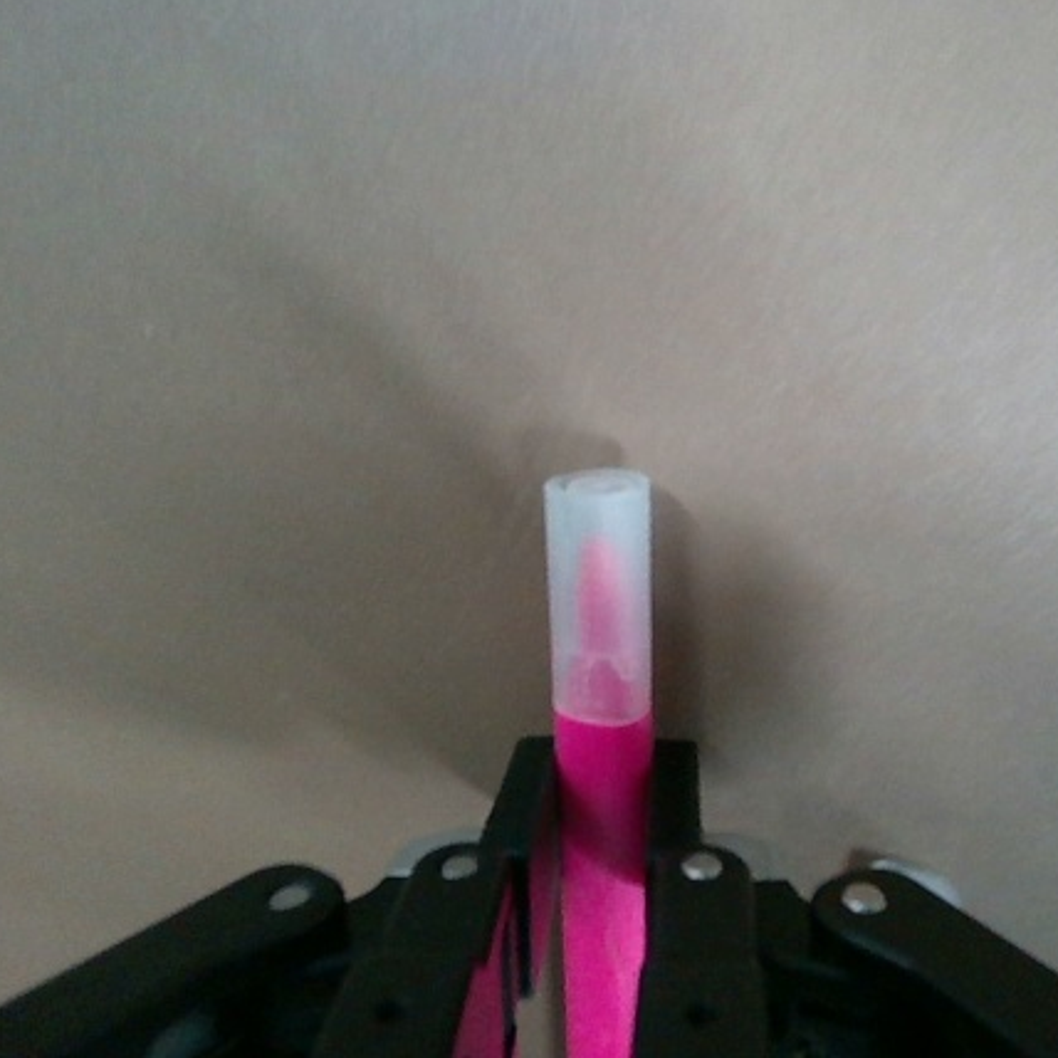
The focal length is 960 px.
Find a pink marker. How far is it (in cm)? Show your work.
Position in the image: (596, 512)
Edge pixels: (560, 764), (651, 763)
Size in pixels = √((651 - 560)² + (764 - 763)²) = 91 px
Actual size ≈ 1.4 cm
Depth = focal length · actual size / size in pixels = 960 · 1.4 / 91 = 14.8 cm
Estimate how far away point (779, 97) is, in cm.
13.8
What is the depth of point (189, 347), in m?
0.150
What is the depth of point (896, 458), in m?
0.151
